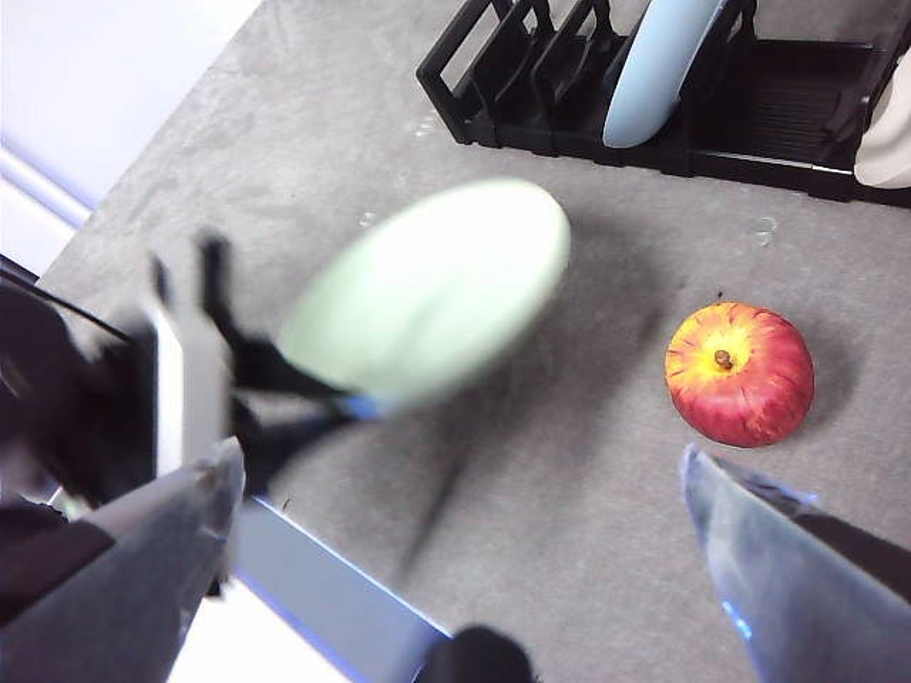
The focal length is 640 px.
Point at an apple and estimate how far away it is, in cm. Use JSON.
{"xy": [739, 374], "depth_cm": 30.9}
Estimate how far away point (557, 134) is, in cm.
49.6
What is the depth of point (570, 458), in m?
0.39
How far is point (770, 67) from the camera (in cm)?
45.8
